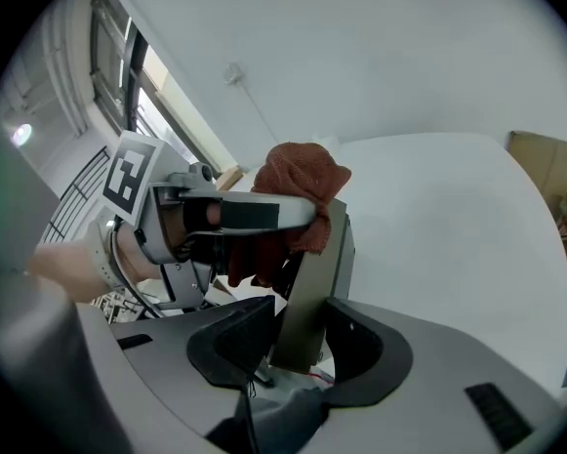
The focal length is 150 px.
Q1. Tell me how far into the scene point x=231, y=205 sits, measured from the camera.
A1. roughly 10.0 cm

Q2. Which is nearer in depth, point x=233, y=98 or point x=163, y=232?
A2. point x=163, y=232

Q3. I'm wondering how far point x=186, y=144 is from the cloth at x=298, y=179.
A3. roughly 194.0 cm

